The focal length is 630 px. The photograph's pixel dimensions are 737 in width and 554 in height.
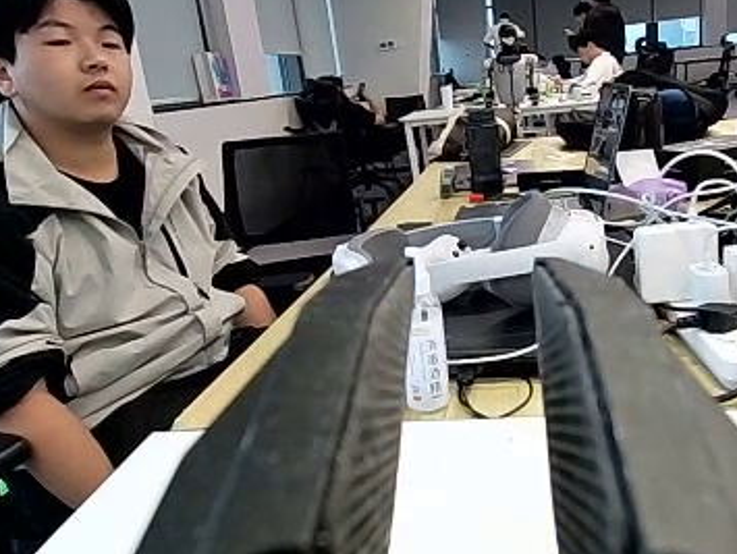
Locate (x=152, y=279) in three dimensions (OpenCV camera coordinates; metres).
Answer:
(-0.329, 0.002, 1.054)

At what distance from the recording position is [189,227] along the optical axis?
3.763 ft

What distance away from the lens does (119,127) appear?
3.613 feet

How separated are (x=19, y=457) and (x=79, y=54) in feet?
1.766

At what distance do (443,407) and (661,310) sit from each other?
0.859ft

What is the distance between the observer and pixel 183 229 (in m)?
1.132

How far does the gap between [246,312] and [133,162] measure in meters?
0.315

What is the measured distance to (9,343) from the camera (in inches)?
35.08

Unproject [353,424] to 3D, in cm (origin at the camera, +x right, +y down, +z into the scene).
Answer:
(-0.1, 1.5, 6.5)

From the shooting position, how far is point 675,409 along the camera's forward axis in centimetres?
6.0

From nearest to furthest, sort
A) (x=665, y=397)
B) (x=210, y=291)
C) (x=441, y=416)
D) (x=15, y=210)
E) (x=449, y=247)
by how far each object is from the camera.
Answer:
(x=665, y=397) → (x=441, y=416) → (x=449, y=247) → (x=15, y=210) → (x=210, y=291)

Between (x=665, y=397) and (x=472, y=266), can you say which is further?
(x=472, y=266)

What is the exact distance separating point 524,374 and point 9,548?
0.718 m

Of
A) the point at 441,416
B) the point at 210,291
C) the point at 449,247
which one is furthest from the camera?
the point at 210,291

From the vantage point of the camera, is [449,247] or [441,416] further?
[449,247]

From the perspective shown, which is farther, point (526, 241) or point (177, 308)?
point (177, 308)

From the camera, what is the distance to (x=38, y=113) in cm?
97.0

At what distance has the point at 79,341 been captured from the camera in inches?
38.97

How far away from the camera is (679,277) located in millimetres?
588

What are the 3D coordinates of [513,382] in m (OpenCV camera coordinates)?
(0.134, 0.098, 0.568)

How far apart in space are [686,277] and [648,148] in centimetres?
59.8

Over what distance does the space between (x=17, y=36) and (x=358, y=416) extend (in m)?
1.035

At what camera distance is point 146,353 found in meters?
1.024
